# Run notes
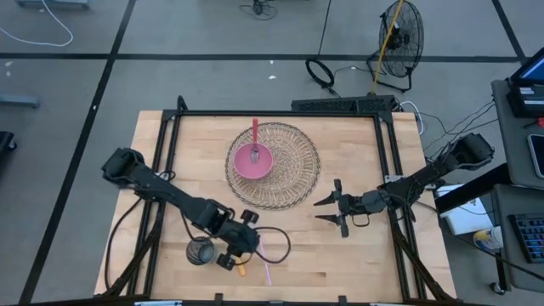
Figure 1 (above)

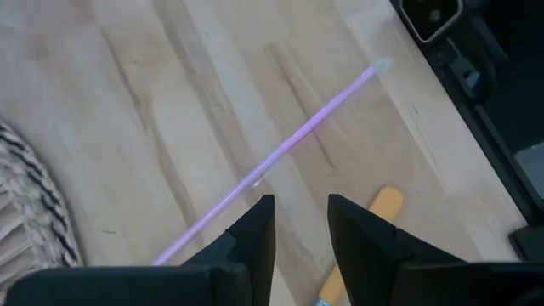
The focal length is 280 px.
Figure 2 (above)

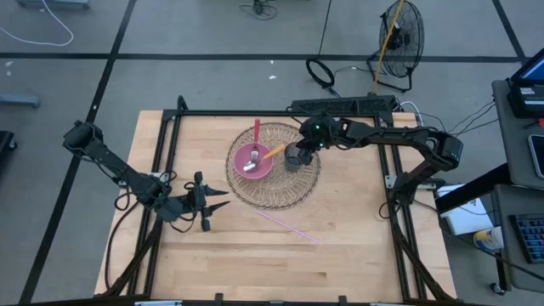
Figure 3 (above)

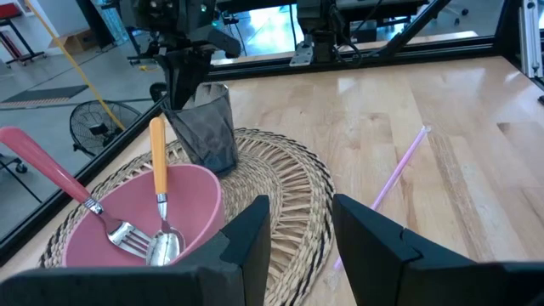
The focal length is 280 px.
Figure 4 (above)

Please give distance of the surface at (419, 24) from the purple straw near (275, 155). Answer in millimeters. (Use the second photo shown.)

154 mm

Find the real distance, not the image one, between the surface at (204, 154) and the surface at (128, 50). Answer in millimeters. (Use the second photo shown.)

110 mm

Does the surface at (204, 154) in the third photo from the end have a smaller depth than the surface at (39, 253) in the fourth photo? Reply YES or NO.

YES

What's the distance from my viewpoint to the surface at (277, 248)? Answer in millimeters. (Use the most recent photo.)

292 mm

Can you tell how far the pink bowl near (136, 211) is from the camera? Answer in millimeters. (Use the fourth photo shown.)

316 mm

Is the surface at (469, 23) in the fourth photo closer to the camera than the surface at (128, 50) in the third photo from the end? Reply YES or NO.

NO

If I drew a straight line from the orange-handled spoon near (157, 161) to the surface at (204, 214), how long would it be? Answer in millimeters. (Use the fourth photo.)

80 mm

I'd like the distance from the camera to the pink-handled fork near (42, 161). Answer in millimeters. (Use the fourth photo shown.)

264 mm

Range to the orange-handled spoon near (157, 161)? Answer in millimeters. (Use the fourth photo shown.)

312 mm

